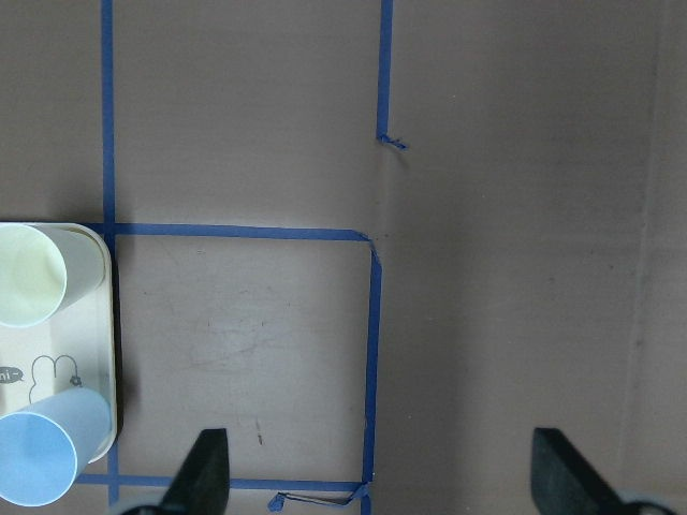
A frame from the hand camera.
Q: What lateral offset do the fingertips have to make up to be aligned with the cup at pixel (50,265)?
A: left 281 mm
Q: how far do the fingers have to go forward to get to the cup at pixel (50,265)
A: 289 mm
